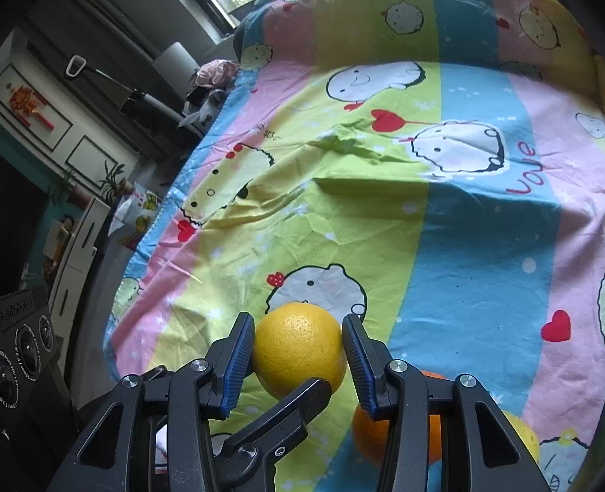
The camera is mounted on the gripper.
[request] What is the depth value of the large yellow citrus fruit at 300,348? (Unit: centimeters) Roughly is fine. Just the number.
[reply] 10
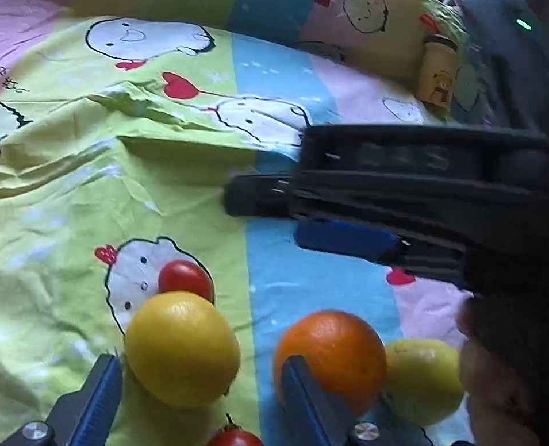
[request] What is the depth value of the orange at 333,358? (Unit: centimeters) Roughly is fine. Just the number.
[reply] 15
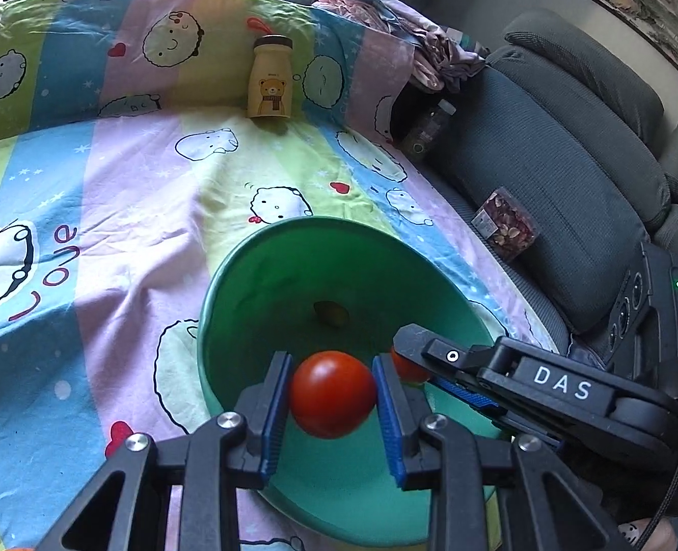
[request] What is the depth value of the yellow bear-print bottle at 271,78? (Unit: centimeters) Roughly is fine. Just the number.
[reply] 38
